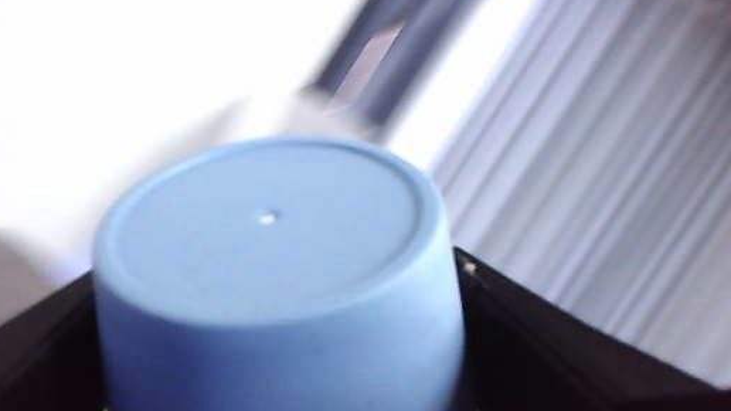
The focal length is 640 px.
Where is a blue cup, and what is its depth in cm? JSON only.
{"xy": [271, 295], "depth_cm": 8.6}
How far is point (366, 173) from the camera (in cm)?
10.7
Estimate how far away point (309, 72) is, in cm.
128.0
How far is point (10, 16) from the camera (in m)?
0.709
